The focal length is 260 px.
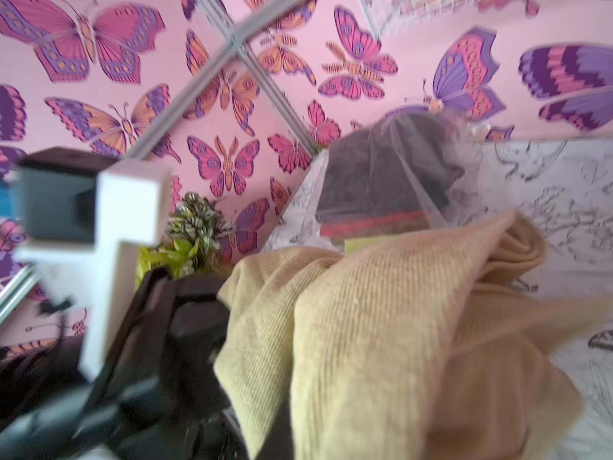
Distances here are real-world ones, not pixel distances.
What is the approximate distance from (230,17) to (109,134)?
1.341ft

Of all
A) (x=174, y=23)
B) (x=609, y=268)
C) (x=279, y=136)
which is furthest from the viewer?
(x=279, y=136)

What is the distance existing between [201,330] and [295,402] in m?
0.083

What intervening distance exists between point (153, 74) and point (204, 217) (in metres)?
0.353

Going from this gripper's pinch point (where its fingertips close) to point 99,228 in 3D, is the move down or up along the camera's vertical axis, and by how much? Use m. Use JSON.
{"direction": "up", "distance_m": 0.050}

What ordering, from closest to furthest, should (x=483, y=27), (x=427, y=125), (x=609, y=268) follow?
(x=609, y=268) < (x=483, y=27) < (x=427, y=125)

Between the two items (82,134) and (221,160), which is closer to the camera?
(82,134)

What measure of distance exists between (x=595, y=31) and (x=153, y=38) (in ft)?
2.744

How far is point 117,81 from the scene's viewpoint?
0.599m

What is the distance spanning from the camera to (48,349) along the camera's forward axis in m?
0.152

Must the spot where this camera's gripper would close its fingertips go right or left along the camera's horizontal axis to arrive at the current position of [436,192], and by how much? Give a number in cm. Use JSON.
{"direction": "right", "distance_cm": 22.6}

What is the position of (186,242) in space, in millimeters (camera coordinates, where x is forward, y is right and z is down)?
(657, -293, 27)

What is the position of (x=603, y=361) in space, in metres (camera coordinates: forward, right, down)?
(0.284, 0.353, 0.146)

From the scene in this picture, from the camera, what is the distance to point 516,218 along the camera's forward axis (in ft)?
0.360

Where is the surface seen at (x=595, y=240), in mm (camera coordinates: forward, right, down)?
(341, 416, 14)

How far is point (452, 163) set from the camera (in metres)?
0.468

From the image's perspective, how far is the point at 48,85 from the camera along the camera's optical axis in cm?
53.8

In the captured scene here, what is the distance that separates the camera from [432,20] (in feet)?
1.437

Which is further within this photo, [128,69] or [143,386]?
[128,69]

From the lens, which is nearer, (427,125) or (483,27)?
(483,27)

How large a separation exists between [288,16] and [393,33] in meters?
0.257

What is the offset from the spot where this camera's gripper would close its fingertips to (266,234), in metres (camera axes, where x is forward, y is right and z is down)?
(0.816, -0.143, -0.034)

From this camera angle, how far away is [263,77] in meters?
0.788

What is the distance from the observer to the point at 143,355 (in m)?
0.124

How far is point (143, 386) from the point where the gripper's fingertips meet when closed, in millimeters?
77

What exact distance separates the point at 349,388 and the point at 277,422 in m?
0.020

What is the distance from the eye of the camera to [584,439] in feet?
0.875
